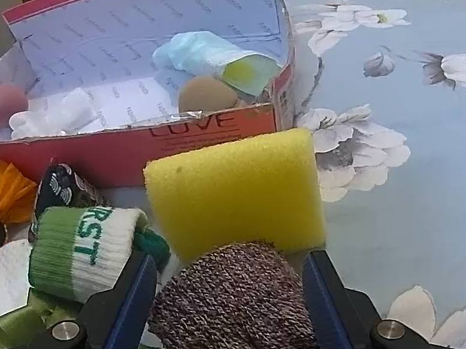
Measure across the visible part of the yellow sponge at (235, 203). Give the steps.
Real size ≈ 7.0 cm
Endpoints: (153, 219), (320, 187)
Apparent size = √((320 − 153)² + (219 − 187)²) = 170 px
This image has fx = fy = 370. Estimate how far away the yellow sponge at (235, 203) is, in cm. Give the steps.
Depth = focal length × real size / apparent size = 370 × 7.0 / 170 = 15.2 cm
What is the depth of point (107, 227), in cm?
15.8
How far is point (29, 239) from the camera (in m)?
0.18
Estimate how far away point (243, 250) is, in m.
0.14
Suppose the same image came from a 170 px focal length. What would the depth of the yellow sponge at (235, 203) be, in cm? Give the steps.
Depth = focal length × real size / apparent size = 170 × 7.0 / 170 = 7.0 cm
